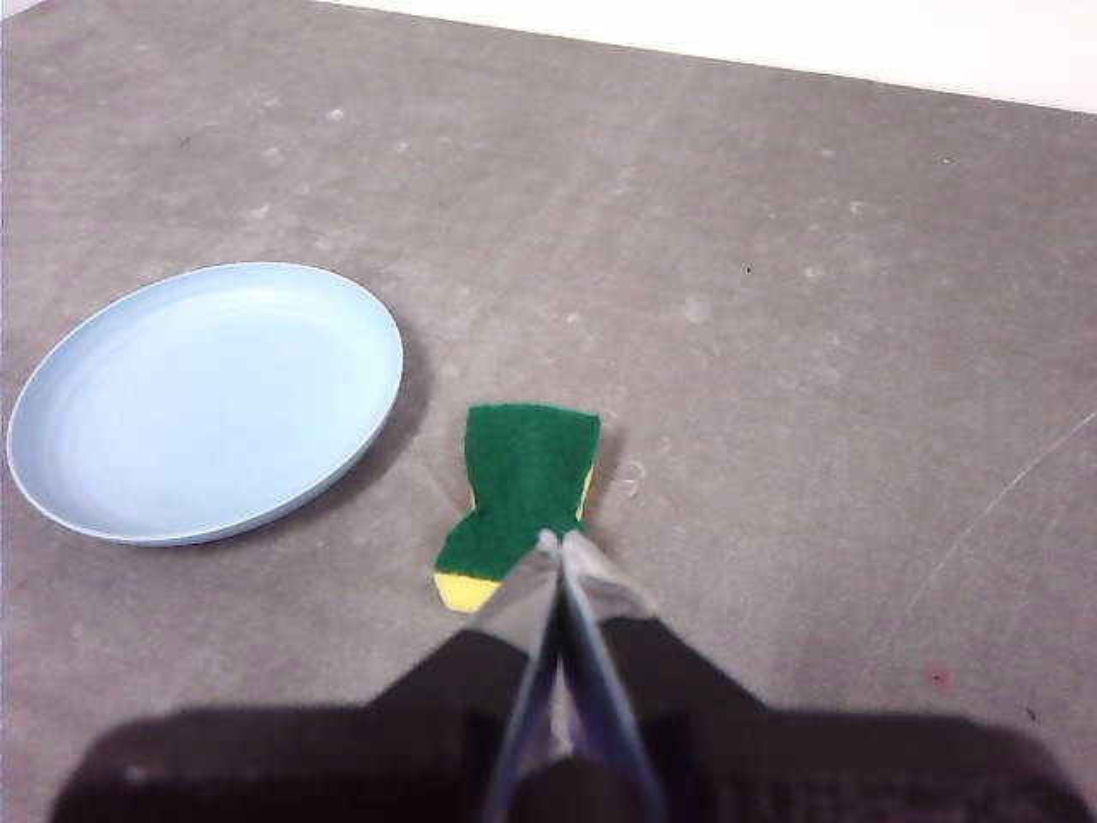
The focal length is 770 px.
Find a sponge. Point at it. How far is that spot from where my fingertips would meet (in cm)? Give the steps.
Where the fingertips would meet: pixel (568, 594), depth ≈ 12.3 cm
Sponge: pixel (527, 453), depth ≈ 36.1 cm
Ahead = object depth - fingertip depth = 36.1 - 12.3 = 23.8 cm
Right of the fingertips ≈ -1.7 cm
Down from the fingertips ≈ -0.9 cm
Straight-line distance = √(ahead² + right² + down²) = √(23.8² + (-1.7)² + (-0.9)²) = 23.9 cm
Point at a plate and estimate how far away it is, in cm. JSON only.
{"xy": [218, 395], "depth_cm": 43.0}
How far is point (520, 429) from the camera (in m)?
0.370
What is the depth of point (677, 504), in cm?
38.4
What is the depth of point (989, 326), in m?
0.461
